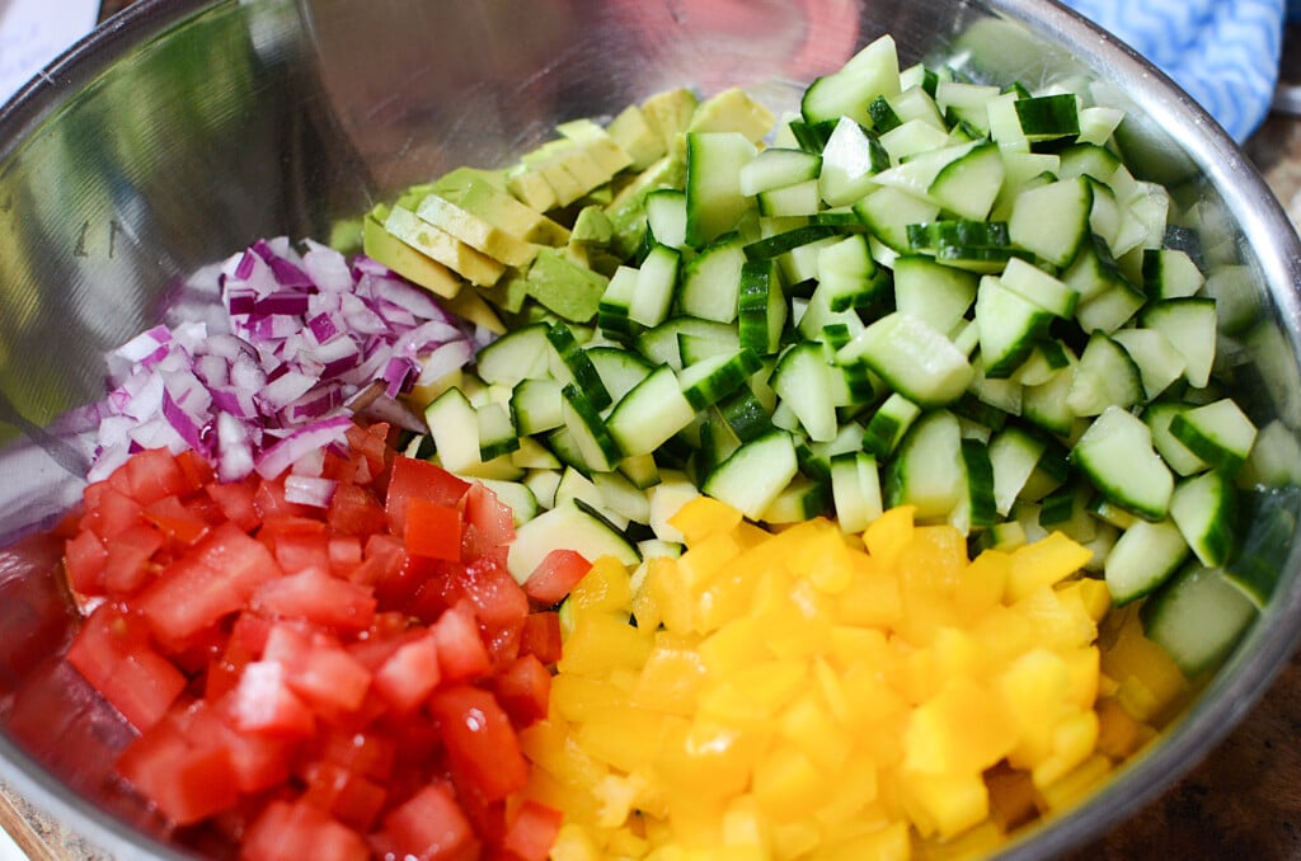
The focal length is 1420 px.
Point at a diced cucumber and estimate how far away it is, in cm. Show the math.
Location: (911, 360)
Edge pixels: (855, 335), (968, 382)
Size in the image = sqrt((968 - 855)^2 + (382 - 335)^2) = 122 px
Real size: about 2.3 cm
Depth = focal length * real size / size in the image = 1420 * 2.3 / 122 = 26.8 cm
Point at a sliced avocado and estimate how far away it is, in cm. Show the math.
Location: (477, 231)
Edge pixels: (421, 202), (531, 260)
Size in the image = sqrt((531 - 421)^2 + (260 - 202)^2) = 124 px
Real size: about 2.8 cm
Depth = focal length * real size / size in the image = 1420 * 2.8 / 124 = 32.1 cm
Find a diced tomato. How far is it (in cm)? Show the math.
Location: (207, 583)
Edge pixels: (149, 622), (264, 546)
Size in the image = sqrt((264 - 149)^2 + (622 - 546)^2) = 138 px
Real size: about 2.5 cm
Depth = focal length * real size / size in the image = 1420 * 2.5 / 138 = 25.7 cm
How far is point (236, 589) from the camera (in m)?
0.25
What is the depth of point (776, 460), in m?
0.28
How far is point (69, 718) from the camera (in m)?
0.25
